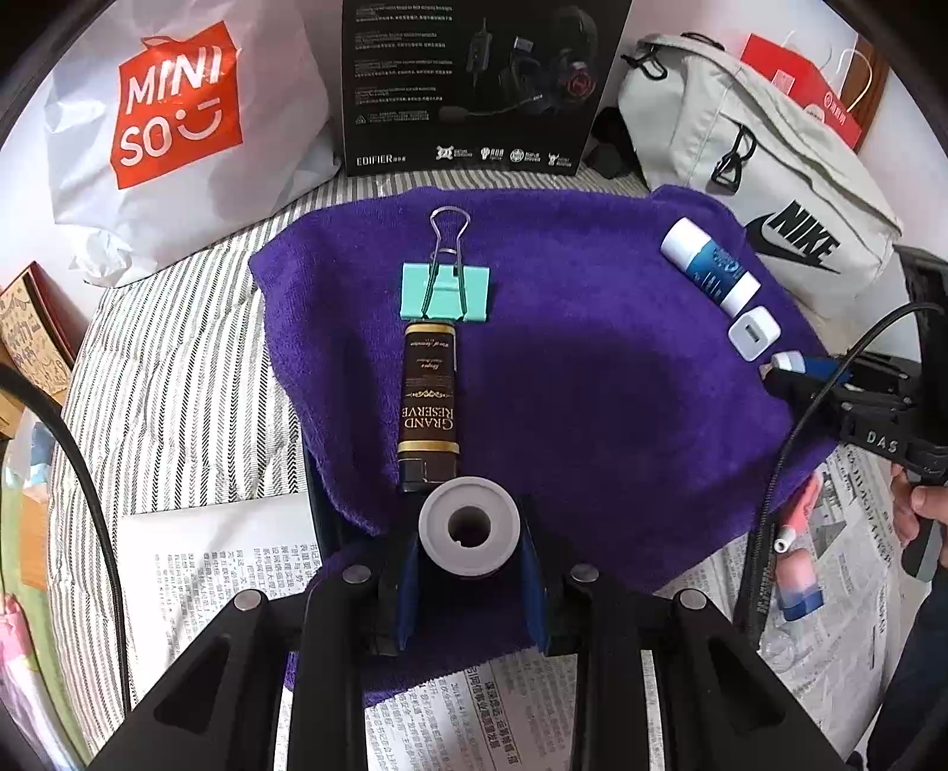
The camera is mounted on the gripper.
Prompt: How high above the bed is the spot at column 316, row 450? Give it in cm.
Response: Its height is 3.8 centimeters.

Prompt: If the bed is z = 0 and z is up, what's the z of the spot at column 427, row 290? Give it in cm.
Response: Its height is 2.1 centimeters.

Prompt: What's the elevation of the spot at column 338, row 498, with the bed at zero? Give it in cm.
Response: Its height is 3.4 centimeters.

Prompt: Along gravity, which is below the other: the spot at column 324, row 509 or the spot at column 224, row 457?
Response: It's the spot at column 224, row 457.

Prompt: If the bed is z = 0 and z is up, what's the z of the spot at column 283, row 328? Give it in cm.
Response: It's 3.6 centimeters up.

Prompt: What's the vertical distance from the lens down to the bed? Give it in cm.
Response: The camera is at 14.2 centimeters.

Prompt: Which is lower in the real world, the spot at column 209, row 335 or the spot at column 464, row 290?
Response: The spot at column 209, row 335 is lower.

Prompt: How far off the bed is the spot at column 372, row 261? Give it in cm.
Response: It's 1.7 centimeters up.

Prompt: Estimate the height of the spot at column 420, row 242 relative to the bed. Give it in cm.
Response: It's 1.7 centimeters up.

